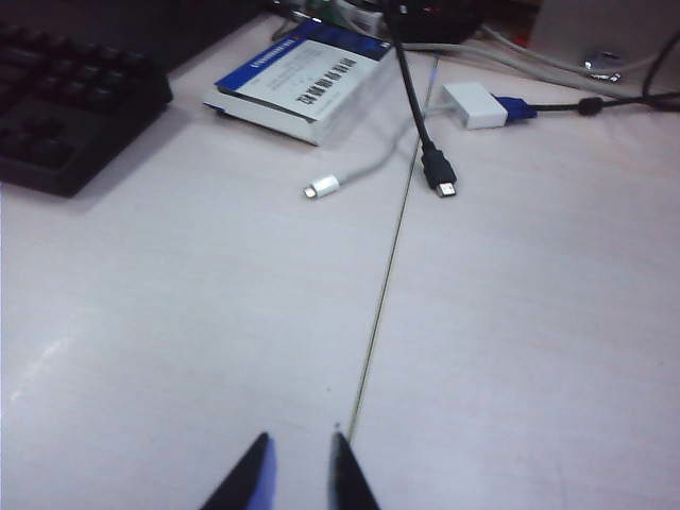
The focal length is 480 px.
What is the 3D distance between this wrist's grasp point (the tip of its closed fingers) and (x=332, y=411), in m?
0.138

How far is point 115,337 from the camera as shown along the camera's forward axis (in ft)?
0.792

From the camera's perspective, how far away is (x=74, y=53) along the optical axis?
0.362 meters

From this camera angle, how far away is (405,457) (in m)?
0.217

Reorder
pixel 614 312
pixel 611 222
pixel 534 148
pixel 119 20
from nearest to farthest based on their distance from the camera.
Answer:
pixel 614 312
pixel 611 222
pixel 534 148
pixel 119 20

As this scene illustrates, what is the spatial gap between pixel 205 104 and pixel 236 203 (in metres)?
0.131

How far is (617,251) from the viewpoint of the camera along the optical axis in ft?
1.113

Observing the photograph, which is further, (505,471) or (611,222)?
(611,222)

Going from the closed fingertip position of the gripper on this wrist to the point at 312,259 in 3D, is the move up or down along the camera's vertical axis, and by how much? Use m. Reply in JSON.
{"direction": "up", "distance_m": 0.036}

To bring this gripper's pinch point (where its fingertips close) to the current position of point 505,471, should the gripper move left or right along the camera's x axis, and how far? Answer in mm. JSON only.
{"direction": "right", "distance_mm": 80}

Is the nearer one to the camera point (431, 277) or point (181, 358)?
point (181, 358)

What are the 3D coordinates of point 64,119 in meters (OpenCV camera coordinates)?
(-0.188, -0.091, 0.321)

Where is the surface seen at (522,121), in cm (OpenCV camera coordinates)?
(16.3, -12.7, 45.7)

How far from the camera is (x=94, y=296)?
257 millimetres

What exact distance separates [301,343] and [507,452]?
0.367 ft

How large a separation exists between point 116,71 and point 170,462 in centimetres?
28.8

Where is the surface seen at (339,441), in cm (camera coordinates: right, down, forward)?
(-0.4, 8.4, 21.9)

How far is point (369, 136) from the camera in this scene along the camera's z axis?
1.325 ft

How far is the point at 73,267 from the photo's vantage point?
0.269 metres

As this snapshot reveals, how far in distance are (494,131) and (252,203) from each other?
0.784 ft

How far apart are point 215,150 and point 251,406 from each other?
0.692 feet

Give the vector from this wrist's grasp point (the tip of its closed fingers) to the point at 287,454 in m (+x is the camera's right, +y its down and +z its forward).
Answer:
(-0.018, 0.049, 0.117)

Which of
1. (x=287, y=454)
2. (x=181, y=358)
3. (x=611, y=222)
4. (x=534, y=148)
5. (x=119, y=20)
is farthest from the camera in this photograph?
(x=119, y=20)

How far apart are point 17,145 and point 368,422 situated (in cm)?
26.5

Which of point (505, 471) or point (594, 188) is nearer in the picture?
point (505, 471)

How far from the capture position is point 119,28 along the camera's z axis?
456 millimetres

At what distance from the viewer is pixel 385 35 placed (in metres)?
0.547
